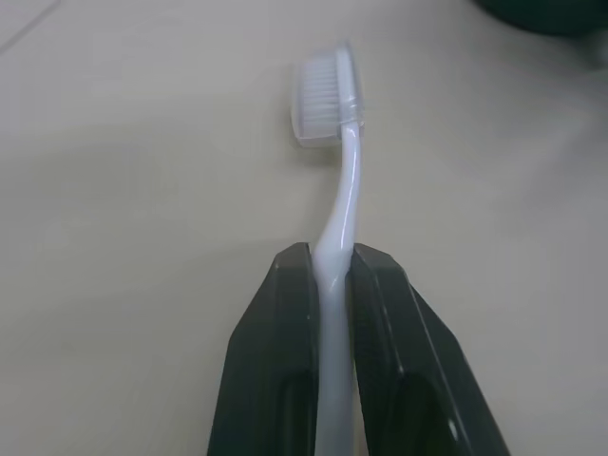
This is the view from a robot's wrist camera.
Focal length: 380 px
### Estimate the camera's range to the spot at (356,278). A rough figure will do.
It's about 79 mm away.

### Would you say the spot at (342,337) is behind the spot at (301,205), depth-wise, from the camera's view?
No.

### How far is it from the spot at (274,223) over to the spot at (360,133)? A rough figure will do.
Roughly 37 mm in a straight line.

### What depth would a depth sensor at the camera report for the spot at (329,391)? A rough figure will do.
About 77 mm from the camera.

